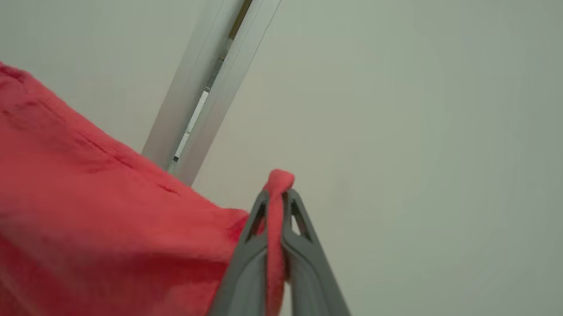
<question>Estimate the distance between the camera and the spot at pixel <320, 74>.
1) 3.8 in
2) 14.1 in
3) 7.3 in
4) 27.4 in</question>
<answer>2</answer>
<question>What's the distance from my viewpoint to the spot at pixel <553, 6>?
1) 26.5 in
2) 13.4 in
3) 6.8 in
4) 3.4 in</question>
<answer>2</answer>
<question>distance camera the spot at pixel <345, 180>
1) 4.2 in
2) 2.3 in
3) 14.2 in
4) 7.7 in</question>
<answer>3</answer>
